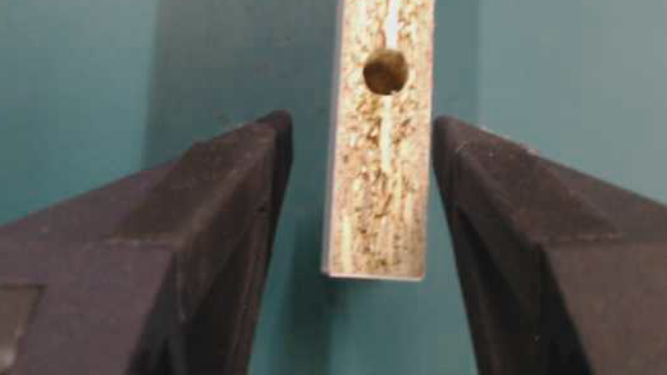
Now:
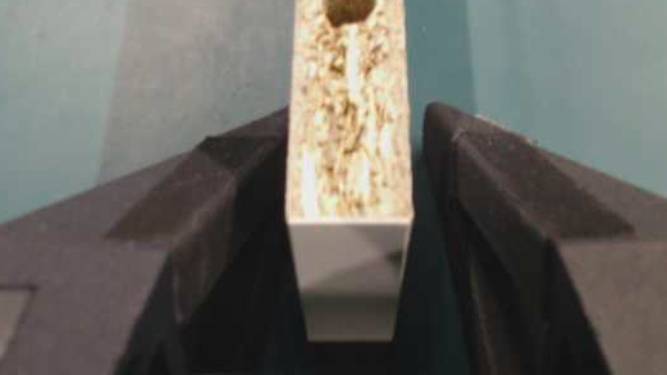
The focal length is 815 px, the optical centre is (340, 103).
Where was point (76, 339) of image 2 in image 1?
on the gripper
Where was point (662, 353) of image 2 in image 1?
on the gripper
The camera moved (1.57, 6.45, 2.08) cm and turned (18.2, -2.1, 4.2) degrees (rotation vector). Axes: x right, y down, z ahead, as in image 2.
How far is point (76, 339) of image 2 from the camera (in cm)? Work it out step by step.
Match in image 1: it moves with the camera, so can't triangulate
Depth by eye ≈ 6.9 cm
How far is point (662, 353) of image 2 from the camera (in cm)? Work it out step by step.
Match in image 1: it moves with the camera, so can't triangulate
Depth by eye ≈ 6.7 cm
